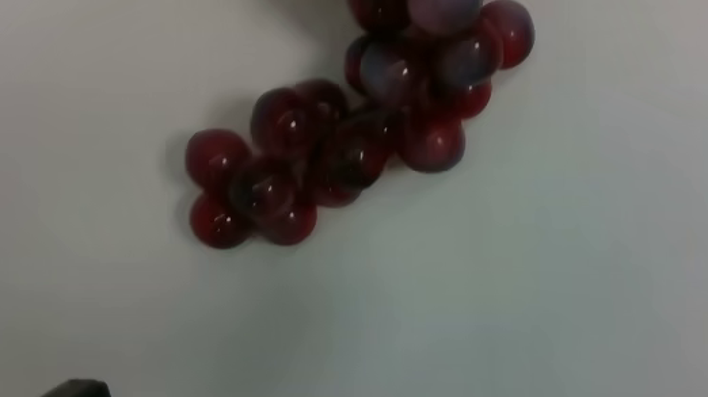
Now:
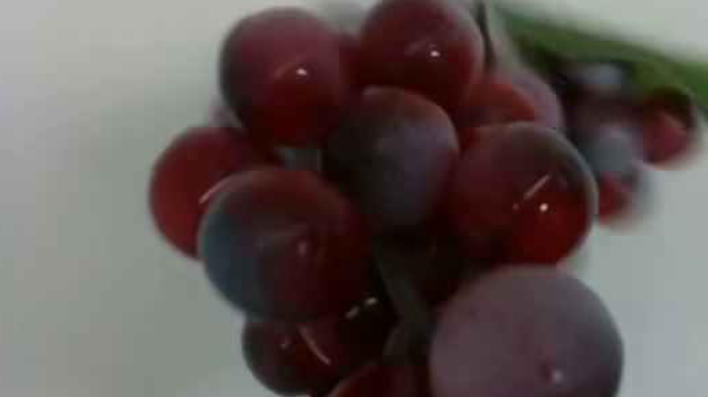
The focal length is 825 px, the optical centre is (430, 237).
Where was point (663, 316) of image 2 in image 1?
[564, 207]
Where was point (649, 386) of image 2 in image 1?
[547, 279]
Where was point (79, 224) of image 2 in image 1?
out of view
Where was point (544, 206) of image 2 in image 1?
moved
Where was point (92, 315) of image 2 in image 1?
out of view
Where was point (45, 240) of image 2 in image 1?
out of view
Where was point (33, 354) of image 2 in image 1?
out of view
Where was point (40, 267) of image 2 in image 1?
out of view
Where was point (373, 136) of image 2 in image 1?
moved
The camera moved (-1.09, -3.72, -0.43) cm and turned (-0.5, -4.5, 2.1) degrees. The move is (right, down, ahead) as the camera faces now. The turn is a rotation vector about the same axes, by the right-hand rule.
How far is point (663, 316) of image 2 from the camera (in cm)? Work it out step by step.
Same point in image 1: (564, 207)
Lens distortion: small
With the camera's turn undone = (564, 207) rotated by (0.5, 4.5, -2.1) degrees = (630, 193)
Shift in y = 193 − 316 = -123 px
Pixels from centre = 193 − 237 = -44 px
Depth = (focal length × move down − pixels from centre × move ahead) ÷ shift = (825 × (-3.72) − (-44) × (-0.43)) ÷ (-123) = (-3069 − 18.92) ÷ (-123) = -3087.92 ÷ (-123) = 25.1 cm
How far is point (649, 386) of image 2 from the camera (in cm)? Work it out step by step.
Same point in image 1: (547, 279)
Lens distortion: small
With the camera's turn undone = (547, 279) rotated by (0.5, 4.5, -2.1) degrees = (615, 267)
Shift in y = 267 − 386 = -119 px
Pixels from centre = 267 − 237 = 30 px
Depth = (focal length × move down − pixels from centre × move ahead) ÷ shift = (825 × (-3.72) − 30 × (-0.43)) ÷ (-119) = (-3069 − (-12.9)) ÷ (-119) = -3056.1 ÷ (-119) = 25.7 cm
